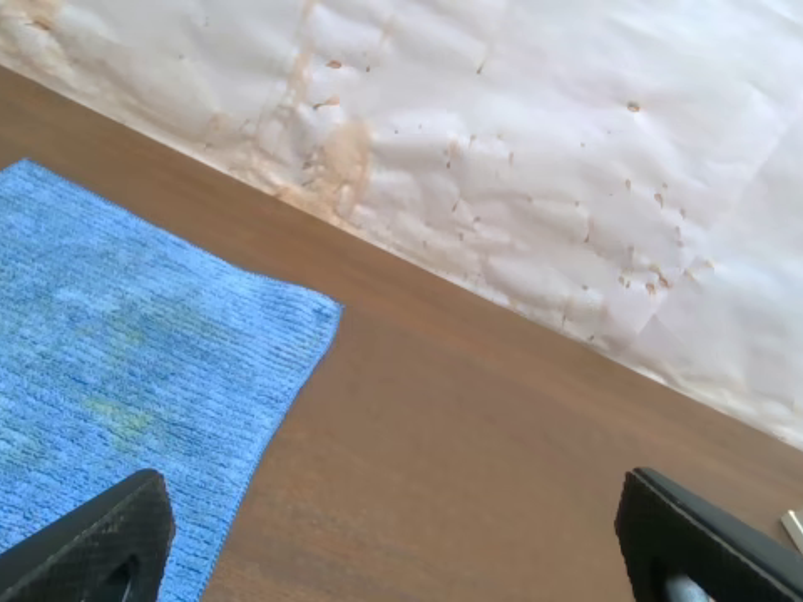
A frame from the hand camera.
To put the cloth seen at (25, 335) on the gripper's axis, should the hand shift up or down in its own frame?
Down

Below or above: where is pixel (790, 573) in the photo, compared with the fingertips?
Below

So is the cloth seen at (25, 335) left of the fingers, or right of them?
Left

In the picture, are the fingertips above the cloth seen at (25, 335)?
No

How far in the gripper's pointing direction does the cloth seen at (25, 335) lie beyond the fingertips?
185 mm

